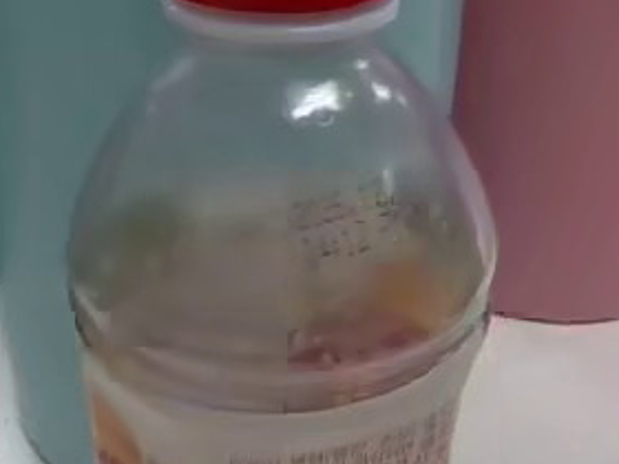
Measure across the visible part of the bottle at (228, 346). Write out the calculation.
True span ≈ 5.9 cm
Opposite edges: (82, 346), (476, 346)
Span in pixels = 476 − 82 = 394 px
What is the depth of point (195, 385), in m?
0.116
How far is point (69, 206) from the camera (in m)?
0.213
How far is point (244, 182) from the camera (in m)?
0.111
